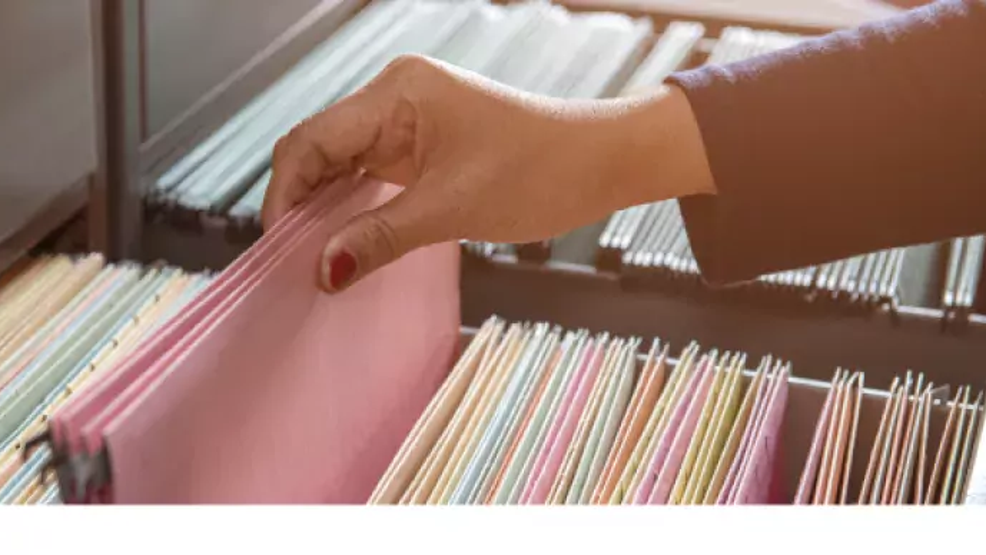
please estimate depth for the pastel colored folder @ (275,376)
Measure in cm.
Answer: 89.9
I'd like the distance from the camera to pixel (103,309). Measure in cm.
Answer: 109.3
Give me the range from the camera to pixel (45,158). Measure in cm.
Answer: 110.4
